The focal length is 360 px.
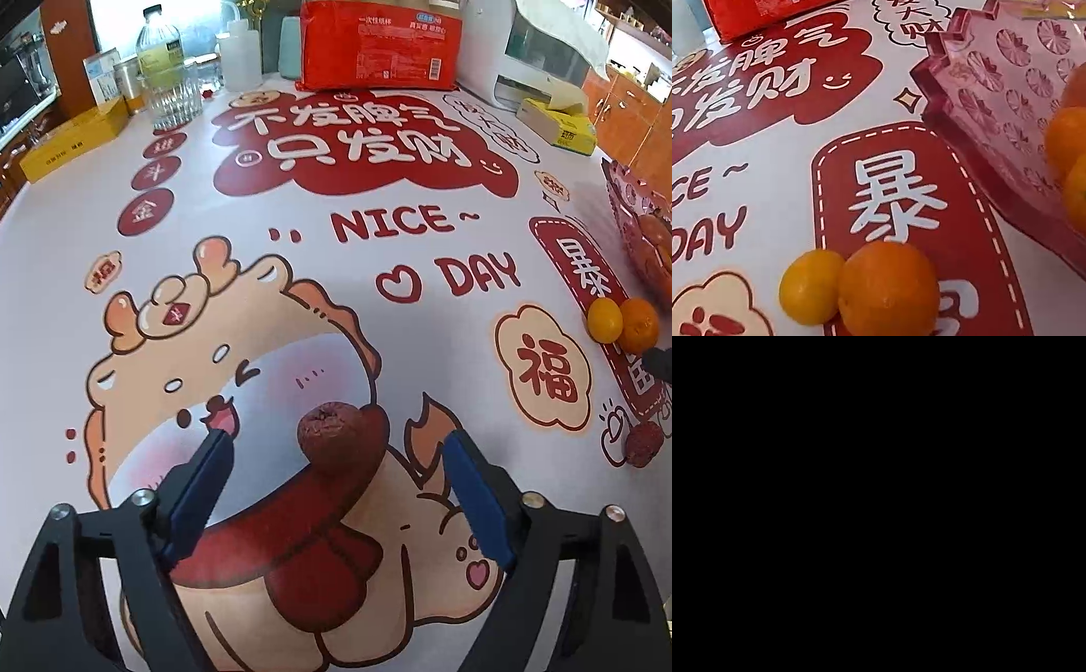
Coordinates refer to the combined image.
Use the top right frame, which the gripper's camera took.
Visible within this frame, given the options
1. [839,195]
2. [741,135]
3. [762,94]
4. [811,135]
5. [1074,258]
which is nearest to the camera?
[1074,258]

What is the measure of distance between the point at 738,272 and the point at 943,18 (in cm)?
33.9

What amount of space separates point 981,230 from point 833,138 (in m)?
0.125

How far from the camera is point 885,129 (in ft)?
0.811

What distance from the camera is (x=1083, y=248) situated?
0.288 ft

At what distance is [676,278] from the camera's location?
0.193 m

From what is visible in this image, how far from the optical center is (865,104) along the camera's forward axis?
27.5 centimetres

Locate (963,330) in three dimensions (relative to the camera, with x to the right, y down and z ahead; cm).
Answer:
(3.8, 7.0, 14.1)

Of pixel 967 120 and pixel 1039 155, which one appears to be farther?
pixel 1039 155

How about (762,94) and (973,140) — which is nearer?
(973,140)

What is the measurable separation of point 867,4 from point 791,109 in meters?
0.248

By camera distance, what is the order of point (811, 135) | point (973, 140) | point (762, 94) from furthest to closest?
1. point (762, 94)
2. point (811, 135)
3. point (973, 140)

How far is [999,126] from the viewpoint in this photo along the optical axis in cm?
18.0

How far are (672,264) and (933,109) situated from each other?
18.9 cm

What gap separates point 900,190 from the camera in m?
0.204

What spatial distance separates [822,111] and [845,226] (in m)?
0.120

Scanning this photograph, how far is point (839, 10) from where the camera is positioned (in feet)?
1.514

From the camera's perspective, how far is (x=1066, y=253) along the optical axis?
89 millimetres

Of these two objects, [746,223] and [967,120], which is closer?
[967,120]

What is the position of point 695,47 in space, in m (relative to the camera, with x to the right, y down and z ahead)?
(-0.300, -0.223, 0.525)

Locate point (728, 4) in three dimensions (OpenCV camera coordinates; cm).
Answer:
(-20.0, -24.0, 42.8)

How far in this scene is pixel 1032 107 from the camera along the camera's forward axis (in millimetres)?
210

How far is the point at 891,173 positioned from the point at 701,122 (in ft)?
0.716
